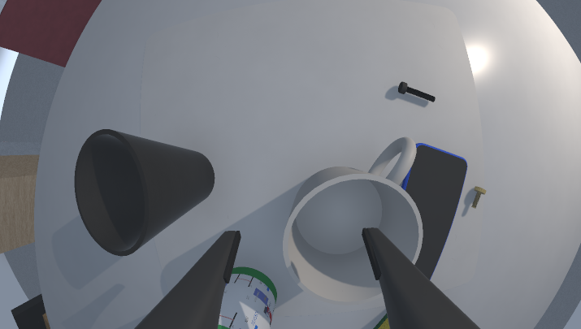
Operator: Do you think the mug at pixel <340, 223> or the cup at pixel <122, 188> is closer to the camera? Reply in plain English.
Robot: That's the cup.
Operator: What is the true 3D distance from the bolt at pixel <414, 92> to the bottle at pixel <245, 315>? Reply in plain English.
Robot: The distance is about 0.236 meters.
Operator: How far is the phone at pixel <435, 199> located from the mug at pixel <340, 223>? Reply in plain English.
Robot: About 0.096 meters.
